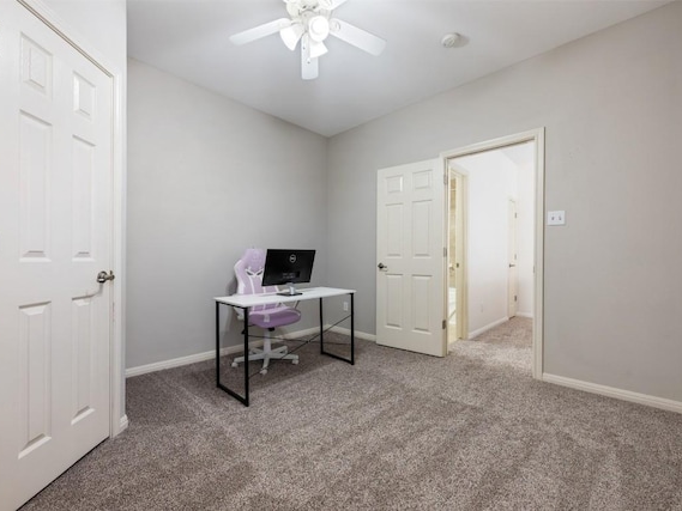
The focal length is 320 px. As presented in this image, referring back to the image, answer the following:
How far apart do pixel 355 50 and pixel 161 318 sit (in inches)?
116

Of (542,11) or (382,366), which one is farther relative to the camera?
(382,366)

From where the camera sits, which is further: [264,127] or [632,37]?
[264,127]

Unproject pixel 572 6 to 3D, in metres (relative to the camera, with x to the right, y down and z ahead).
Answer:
(1.59, -1.72, 2.26)

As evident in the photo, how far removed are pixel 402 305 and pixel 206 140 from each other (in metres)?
2.78

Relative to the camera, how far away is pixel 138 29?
7.77 feet

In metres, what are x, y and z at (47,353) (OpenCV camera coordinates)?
(-1.34, 0.45, 1.40)

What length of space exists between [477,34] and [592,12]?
0.75m

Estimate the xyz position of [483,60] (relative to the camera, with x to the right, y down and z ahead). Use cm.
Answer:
(125, -173, 287)

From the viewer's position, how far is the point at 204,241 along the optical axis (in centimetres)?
325

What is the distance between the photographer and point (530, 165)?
19.6ft

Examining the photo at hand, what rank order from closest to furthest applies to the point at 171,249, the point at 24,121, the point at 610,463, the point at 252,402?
1. the point at 24,121
2. the point at 610,463
3. the point at 252,402
4. the point at 171,249

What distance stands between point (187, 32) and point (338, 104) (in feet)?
5.49

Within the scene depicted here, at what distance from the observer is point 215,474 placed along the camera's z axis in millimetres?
1517

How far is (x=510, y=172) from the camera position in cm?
561

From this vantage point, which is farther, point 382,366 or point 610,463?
point 382,366

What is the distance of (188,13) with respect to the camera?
2.22 meters

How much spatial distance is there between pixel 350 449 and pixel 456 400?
1033 millimetres

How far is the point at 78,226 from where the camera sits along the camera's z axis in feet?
5.16

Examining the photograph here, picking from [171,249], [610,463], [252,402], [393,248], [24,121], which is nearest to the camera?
[24,121]

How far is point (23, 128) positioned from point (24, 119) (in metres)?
0.04

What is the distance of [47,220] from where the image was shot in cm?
140

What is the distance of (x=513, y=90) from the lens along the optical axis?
9.65 ft
